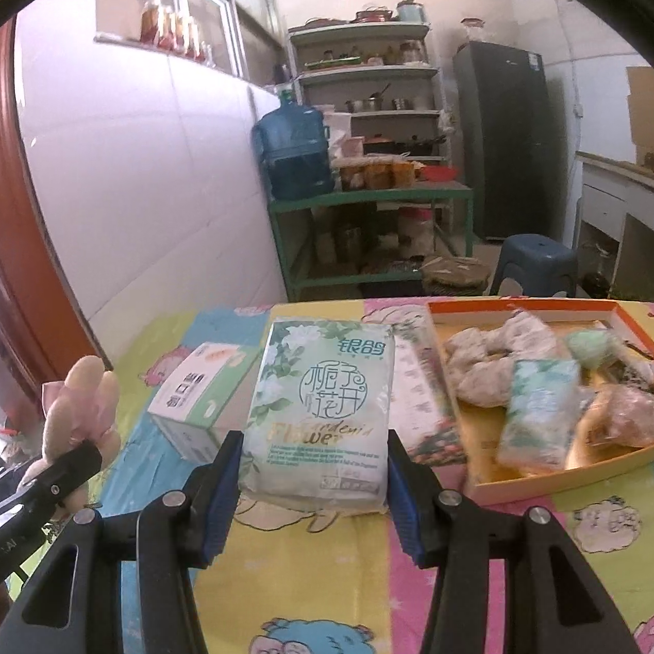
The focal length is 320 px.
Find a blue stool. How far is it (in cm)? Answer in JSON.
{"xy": [544, 266], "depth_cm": 82.0}
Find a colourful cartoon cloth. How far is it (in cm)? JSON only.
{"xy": [327, 587], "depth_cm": 15.9}
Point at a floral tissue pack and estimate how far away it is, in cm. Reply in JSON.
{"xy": [315, 445], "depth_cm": 10.4}
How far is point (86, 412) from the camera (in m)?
0.142
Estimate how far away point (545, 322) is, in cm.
31.9
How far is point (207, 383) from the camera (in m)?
0.234
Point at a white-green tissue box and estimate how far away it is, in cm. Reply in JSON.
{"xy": [203, 401], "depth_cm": 22.0}
